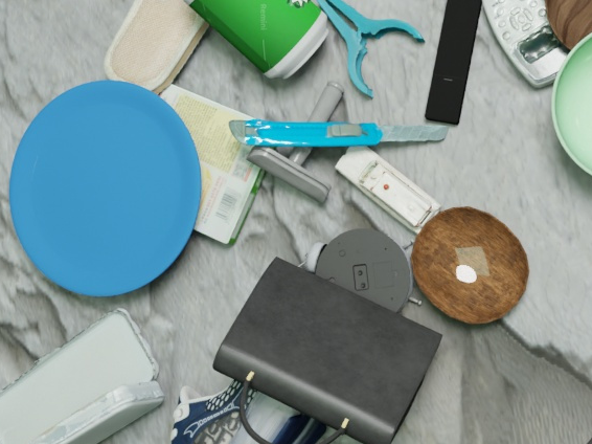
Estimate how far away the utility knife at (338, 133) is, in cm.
94.7
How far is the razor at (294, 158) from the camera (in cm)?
97.6
